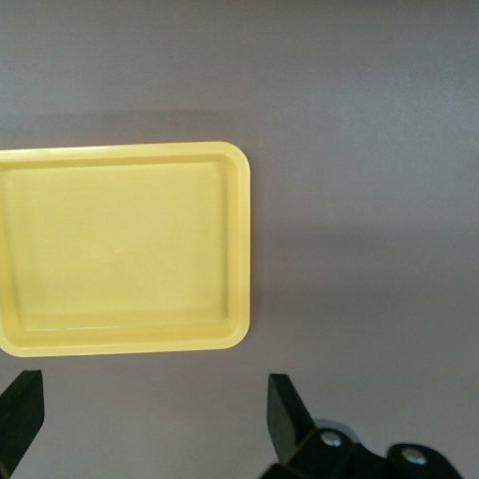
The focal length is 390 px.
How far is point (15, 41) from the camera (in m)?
0.448
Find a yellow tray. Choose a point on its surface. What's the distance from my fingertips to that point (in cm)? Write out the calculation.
Where the fingertips would meet: at (159, 381), depth: about 16.4 cm
Yellow tray: at (115, 246), depth: about 50.4 cm
Forward = object depth - fingertip depth = 50.4 - 16.4 = 34.0 cm
Right of the fingertips: about -8.0 cm
Down from the fingertips: about -5.2 cm
Total distance = sqrt(forward^2 + right^2 + down^2) = sqrt(34.0^2 + (-8.0)^2 + (-5.2)^2) = 35.3 cm
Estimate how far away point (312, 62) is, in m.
0.460
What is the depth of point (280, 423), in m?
0.127
